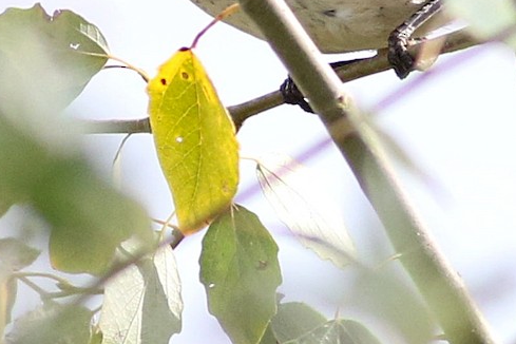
[INFO] viewer distance to the yellow leaf at column 192, row 140: 59 centimetres
